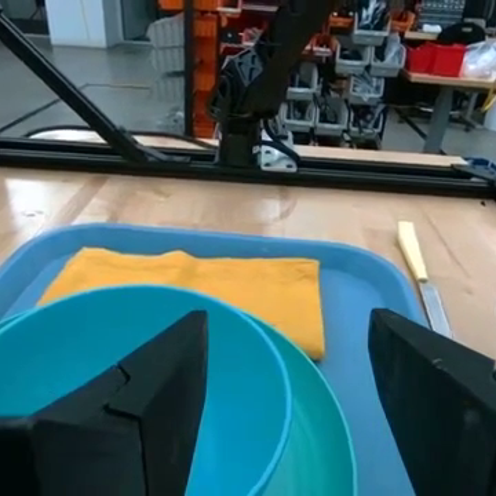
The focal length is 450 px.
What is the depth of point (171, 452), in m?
0.07
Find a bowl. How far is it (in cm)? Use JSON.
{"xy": [42, 357], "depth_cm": 23.2}
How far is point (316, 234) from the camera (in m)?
0.50
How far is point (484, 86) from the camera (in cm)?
195.7
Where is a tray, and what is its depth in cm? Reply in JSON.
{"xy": [363, 284], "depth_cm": 41.9}
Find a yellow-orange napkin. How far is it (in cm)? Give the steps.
Location: (267, 287)
Edge pixels: (70, 260), (320, 311)
Size in the image = sqrt((320 - 70)**2 + (311 - 260)**2) = 255 px
Real size ~ 22.7 cm
Distance = focal length * real size / size in the image = 450 * 22.7 / 255 = 40.1 cm
